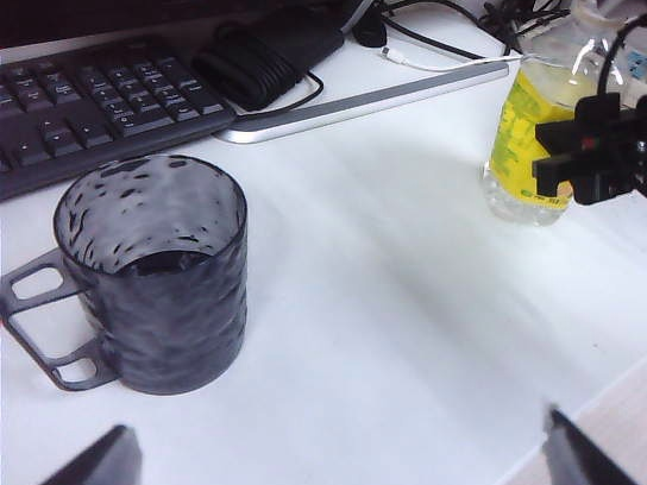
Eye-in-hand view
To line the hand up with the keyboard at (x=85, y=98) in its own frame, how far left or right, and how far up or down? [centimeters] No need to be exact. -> Left: 21 centimeters, then down: 3 centimeters
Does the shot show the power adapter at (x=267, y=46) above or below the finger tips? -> Above
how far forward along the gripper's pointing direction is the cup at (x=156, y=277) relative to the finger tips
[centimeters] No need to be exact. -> About 11 centimeters
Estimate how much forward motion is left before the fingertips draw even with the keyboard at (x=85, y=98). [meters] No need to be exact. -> About 0.32 meters
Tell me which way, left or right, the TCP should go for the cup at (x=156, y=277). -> Left
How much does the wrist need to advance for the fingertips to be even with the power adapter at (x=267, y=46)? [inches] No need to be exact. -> About 16 inches
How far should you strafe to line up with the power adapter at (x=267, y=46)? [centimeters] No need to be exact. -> Left: 10 centimeters
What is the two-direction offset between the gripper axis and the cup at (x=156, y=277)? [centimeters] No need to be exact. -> Left: 8 centimeters, then down: 4 centimeters
